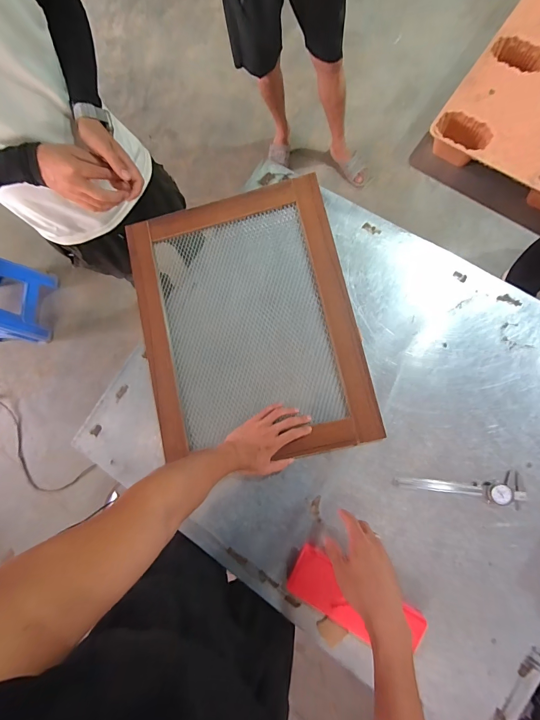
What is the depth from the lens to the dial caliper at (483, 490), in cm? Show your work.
Edges: (395, 485), (524, 486)
True size parallel to the image plane ≈ 24.8 cm
Size in the image = √((524 - 395)² + (486 - 485)²) = 129 px
Focal length ≈ 320 px
Distance from the camera = focal length · true size / size in the image = 320 · 24.8 / 129 = 61.5 cm
